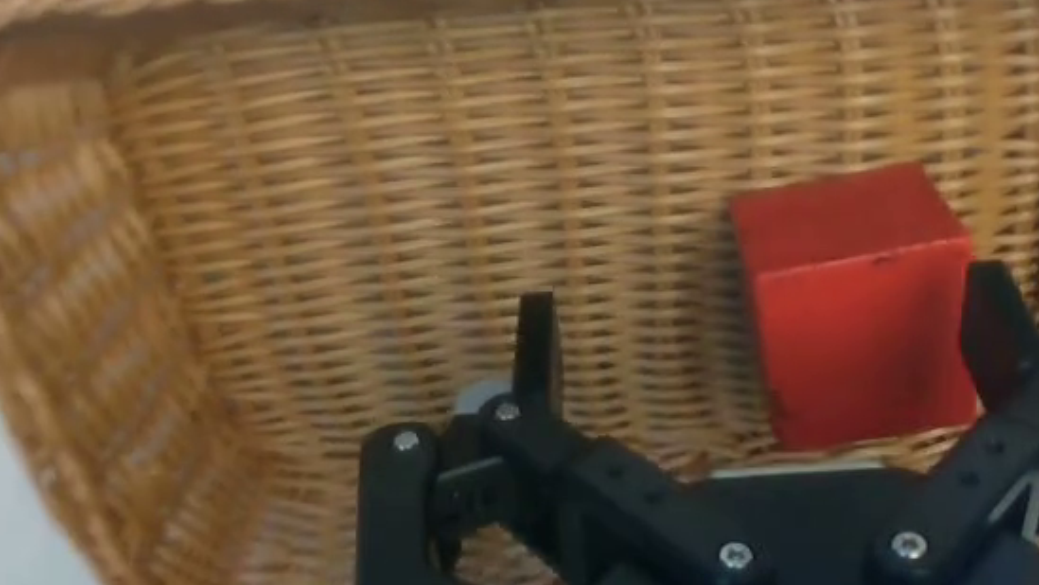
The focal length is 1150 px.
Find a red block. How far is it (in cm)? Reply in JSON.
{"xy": [856, 258], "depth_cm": 25.7}
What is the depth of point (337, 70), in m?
0.287
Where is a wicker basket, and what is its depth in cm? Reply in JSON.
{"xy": [281, 199], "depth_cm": 30.3}
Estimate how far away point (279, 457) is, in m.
0.349
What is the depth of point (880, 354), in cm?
26.8
